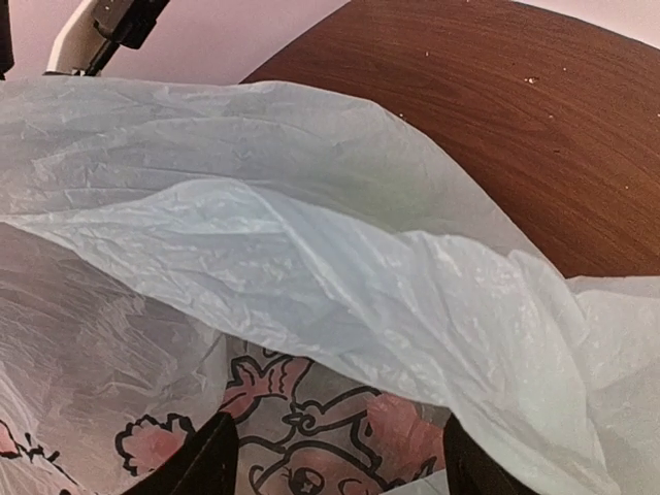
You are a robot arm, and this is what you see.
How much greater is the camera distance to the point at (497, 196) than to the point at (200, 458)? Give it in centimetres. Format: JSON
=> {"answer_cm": 17.7}
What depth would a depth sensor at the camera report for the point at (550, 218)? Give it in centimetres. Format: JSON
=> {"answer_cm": 22.1}
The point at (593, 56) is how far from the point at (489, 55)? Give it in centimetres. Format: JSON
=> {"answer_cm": 12.5}
